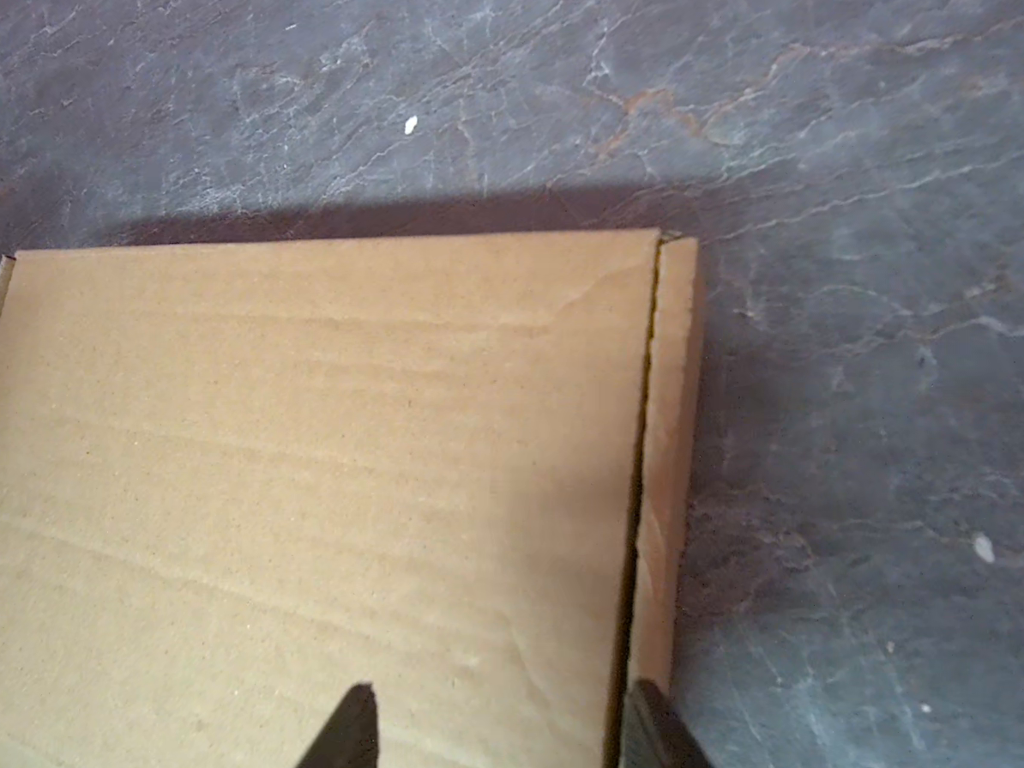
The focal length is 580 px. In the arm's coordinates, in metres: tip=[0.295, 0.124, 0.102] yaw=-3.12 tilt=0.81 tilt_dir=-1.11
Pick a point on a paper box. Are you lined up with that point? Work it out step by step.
Paper box: pixel (286, 513)
Going straight down, the gripper lands at: (557, 673)
Offset right in the image ≈ -0.077 m
Offset up in the image ≈ 0.034 m
Image right, in the arm's axes = (cos(yaw), sin(yaw)) = (cos(-3.12), sin(-3.12)) = (-1.000, -0.022)
Image up, in the arm's axes = (-sin(yaw), cos(yaw)) = (0.022, -1.000)
Move = offset right * image right + offset up * image up = -0.077 * (-1.000, -0.022) + 0.034 * (0.022, -1.000) = (0.078, -0.032) m
Goal = tip + move = (0.295, 0.124) + (0.078, -0.032) = (0.373, 0.092) m
Length of the move = sqrt(0.078^2 + (-0.032)^2) = 0.084 m
Lined up (within 0.02 m)? 0.084 >= 0.02, so no
